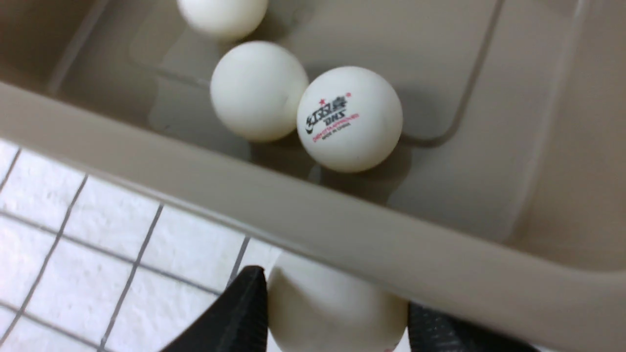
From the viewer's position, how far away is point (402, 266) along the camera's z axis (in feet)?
0.31

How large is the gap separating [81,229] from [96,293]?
3.5 centimetres

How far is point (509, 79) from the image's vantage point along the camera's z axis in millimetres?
195

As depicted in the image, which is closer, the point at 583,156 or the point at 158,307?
the point at 583,156

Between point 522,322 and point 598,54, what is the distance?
139mm

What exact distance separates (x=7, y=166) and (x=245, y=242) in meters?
0.15

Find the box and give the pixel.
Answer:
[343, 220]

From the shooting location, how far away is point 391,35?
0.694 feet

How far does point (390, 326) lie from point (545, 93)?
0.442ft

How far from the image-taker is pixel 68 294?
0.21 meters

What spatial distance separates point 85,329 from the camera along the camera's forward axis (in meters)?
0.21

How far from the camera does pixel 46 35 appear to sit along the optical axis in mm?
229

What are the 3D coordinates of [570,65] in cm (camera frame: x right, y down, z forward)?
(10.6, -5.0, 19.0)

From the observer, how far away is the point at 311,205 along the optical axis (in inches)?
4.00

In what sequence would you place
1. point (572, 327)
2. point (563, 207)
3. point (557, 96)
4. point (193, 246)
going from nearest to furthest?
1. point (572, 327)
2. point (563, 207)
3. point (557, 96)
4. point (193, 246)

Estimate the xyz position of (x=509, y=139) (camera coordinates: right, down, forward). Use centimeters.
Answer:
(7.8, -1.9, 18.6)

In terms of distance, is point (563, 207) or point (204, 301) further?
point (204, 301)

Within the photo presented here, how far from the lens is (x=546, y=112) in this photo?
187 mm
